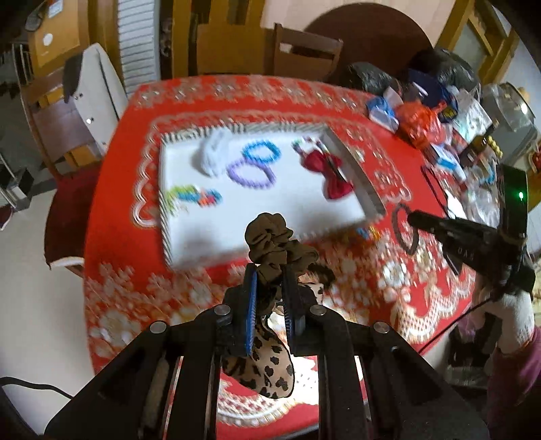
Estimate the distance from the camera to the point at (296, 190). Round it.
about 33 cm
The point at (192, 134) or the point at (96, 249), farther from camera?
the point at (192, 134)
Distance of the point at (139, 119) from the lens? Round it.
about 36 cm
